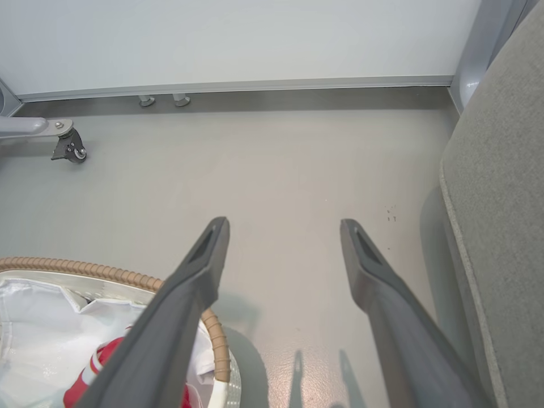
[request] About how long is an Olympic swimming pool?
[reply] An Olympic swimming pool is 50 metres long.
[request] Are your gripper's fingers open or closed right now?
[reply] The fingers are open, with a wide gap between them.
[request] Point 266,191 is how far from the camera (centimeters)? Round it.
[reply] 46 centimeters
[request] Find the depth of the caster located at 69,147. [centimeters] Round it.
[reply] 53 centimeters
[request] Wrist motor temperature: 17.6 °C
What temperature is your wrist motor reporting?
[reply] 17.6 °C
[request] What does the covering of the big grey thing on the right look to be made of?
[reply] It looks to be made of woven fabric.
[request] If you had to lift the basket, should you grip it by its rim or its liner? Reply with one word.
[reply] Rim
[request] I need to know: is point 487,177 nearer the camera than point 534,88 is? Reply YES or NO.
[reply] NO
